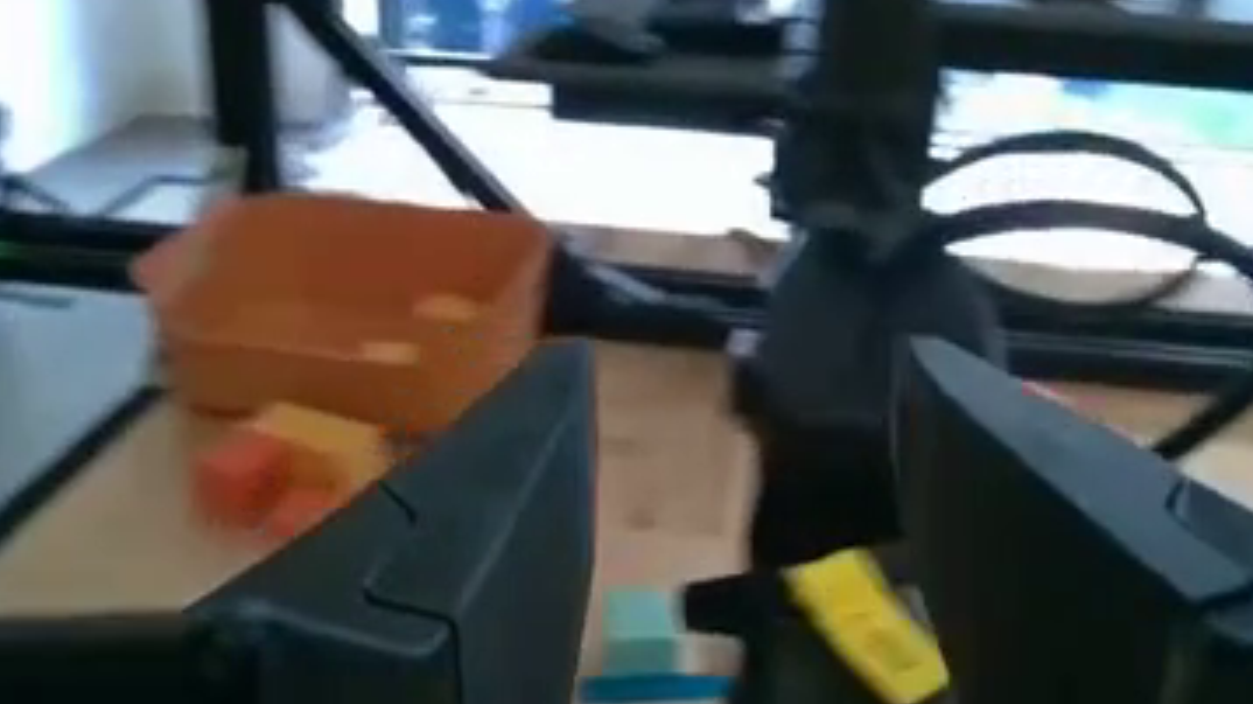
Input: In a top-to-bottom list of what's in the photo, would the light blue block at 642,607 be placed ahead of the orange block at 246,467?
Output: no
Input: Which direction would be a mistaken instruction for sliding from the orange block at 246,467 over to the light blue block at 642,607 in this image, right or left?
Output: left
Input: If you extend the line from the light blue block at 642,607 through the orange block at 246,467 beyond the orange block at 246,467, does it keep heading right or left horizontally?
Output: left
